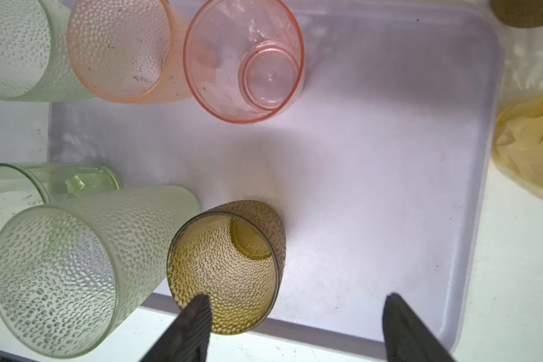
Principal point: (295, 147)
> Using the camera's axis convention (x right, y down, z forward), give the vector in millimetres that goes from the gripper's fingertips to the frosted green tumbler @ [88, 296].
-136, 40, 87
